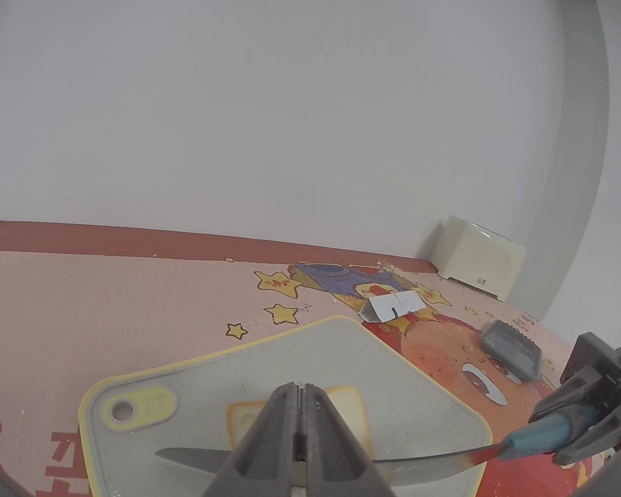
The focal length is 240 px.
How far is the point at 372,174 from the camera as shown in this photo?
504mm

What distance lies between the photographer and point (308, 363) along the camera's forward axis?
7.20 inches

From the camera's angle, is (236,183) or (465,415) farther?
(236,183)

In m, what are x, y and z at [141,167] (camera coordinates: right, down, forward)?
(-0.264, -0.134, 0.313)

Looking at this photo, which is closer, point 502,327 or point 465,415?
point 465,415

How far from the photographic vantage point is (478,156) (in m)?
0.635

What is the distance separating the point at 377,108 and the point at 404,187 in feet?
0.643

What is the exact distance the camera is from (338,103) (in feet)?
1.355

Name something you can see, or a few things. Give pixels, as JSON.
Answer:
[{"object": "dark grey tray", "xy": [511, 350]}, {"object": "blade", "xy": [418, 466]}, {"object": "bread", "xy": [346, 408]}]

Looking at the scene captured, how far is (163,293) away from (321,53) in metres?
0.460

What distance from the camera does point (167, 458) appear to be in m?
0.079

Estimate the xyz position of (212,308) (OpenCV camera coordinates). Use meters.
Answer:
(-0.096, 0.059, 0.218)

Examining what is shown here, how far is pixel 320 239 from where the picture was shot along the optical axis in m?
0.509

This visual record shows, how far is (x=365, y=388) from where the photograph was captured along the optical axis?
171 millimetres

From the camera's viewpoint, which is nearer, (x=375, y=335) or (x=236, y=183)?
(x=375, y=335)

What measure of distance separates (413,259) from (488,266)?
21.0 cm

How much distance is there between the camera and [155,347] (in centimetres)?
14.9

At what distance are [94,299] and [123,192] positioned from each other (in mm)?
224
